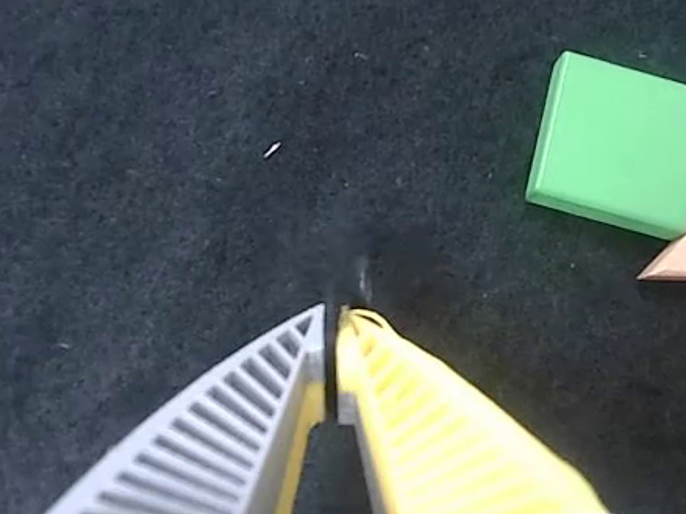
**Question:** I'd like the distance from the camera to the spot at (227, 136).
**Answer:** 0.161 metres

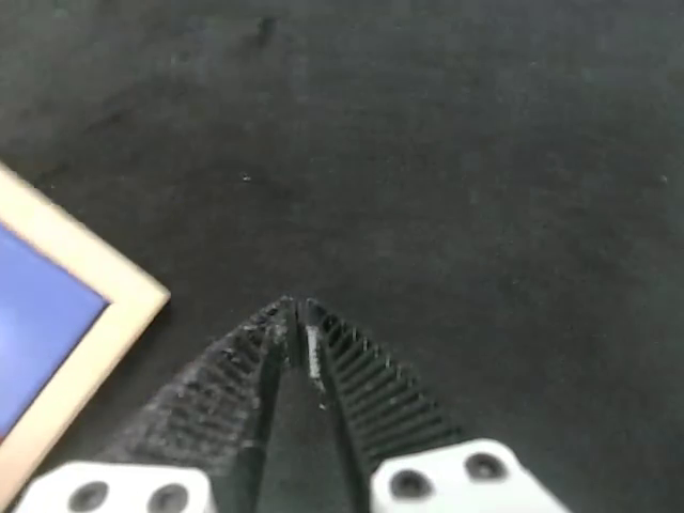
**Question:** I'd like the distance from the camera to the spot at (620, 184).
**Answer:** 0.157 metres

